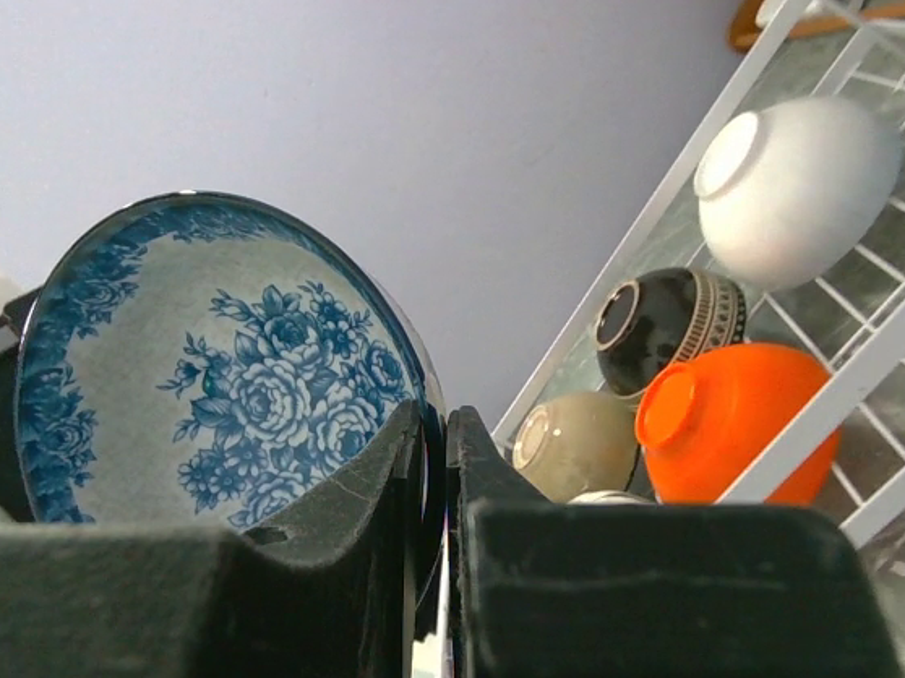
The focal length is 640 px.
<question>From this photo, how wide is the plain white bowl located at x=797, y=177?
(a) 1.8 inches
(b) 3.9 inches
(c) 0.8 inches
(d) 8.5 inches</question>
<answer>b</answer>
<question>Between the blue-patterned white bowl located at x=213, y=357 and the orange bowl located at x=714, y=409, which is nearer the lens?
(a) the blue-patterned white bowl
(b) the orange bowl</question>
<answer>a</answer>
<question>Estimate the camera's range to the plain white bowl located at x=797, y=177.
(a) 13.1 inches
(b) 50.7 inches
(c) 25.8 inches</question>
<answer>a</answer>
